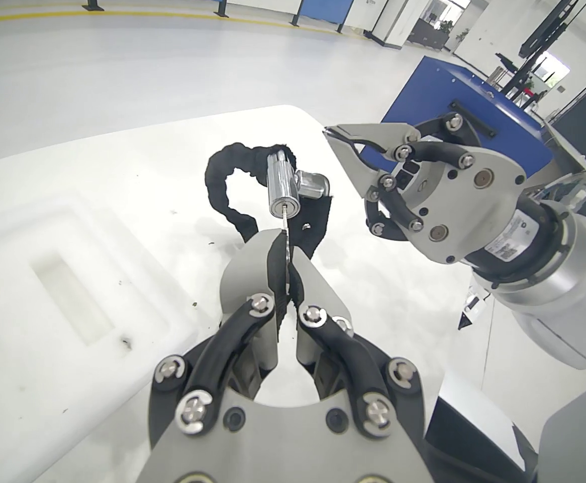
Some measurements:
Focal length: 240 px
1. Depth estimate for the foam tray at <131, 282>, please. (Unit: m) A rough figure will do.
0.21 m, roughly.
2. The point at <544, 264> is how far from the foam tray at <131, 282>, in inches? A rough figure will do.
The distance is about 12 in.
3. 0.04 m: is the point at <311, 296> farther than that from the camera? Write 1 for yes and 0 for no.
1
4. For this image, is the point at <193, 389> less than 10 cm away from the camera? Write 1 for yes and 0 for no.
1
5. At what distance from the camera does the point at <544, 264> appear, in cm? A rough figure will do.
Maybe 14 cm.
